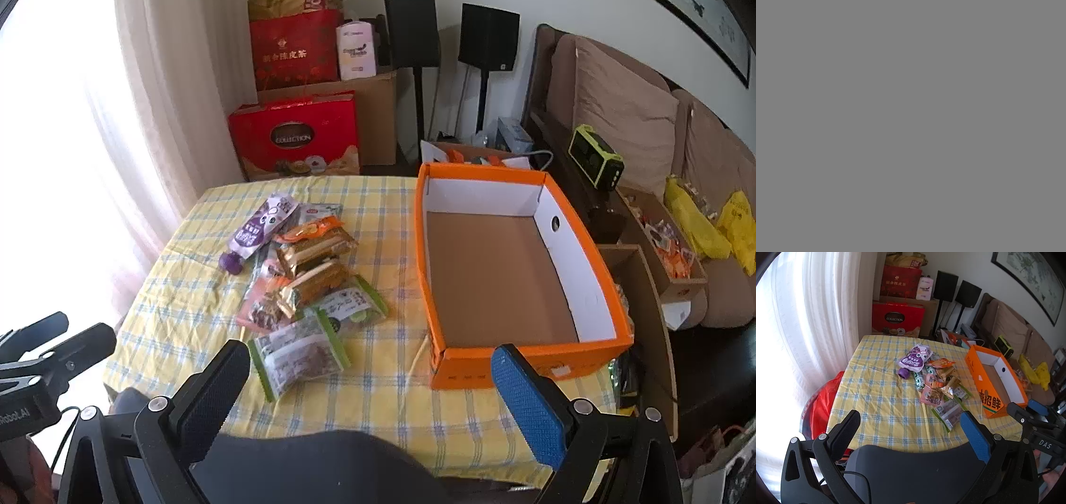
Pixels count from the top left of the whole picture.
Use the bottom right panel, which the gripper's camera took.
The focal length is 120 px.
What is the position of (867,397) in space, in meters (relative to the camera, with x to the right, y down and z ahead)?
(-0.098, 0.049, 0.265)

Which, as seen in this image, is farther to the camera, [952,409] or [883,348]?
[883,348]

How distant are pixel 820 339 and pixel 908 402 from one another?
368mm

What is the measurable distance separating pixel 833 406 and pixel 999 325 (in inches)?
47.87

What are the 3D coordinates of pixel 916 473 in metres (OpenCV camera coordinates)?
(0.011, 0.159, 0.150)

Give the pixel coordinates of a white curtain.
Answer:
[804, 329]

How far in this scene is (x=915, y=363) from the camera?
1.055 feet

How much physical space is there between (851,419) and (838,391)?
0.220m

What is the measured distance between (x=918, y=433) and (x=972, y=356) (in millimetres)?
302

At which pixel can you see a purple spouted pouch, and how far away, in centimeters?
(915, 361), 32.8 centimeters

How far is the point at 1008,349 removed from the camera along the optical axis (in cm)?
52.7

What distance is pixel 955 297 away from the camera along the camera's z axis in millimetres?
858

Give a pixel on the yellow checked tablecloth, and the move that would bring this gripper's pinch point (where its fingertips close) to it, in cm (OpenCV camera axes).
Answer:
(876,391), offset (-8.1, 0.1, 14.9)

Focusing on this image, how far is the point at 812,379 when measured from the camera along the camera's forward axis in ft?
1.189

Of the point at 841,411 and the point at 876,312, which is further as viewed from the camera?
the point at 876,312

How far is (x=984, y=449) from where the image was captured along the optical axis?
0.181 ft

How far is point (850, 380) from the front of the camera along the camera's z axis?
28.9 centimetres

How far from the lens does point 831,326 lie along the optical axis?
30.5 centimetres

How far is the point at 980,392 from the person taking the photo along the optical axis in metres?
0.316
